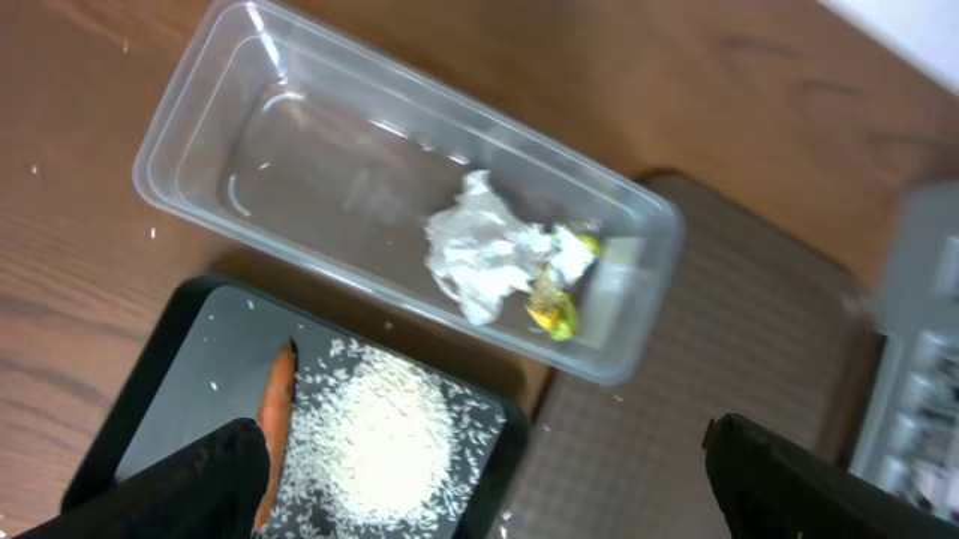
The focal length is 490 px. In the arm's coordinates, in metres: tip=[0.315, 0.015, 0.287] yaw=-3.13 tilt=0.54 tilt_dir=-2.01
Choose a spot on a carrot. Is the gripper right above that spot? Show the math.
Carrot: pixel (277, 394)
Going straight down, the gripper lands at: (384, 319)
Gap right in the picture ≈ -0.076 m
Gap up in the picture ≈ -0.052 m
Picture right, in the arm's axes = (cos(yaw), sin(yaw)) = (cos(-3.13), sin(-3.13)) = (-1.000, -0.012)
Picture up, in the arm's axes = (-sin(yaw), cos(yaw)) = (0.012, -1.000)
Move = gap right · picture right + gap up · picture up = -0.076 · (-1.000, -0.012) + (-0.052) · (0.012, -1.000) = (0.075, 0.053) m
Goal = tip + move = (0.315, 0.015) + (0.075, 0.053) = (0.390, 0.068) m
Length of the move = √(0.075² + 0.053²) = 0.092 m
Lined up (within 0.02 m)? 0.092 ≥ 0.02, so no
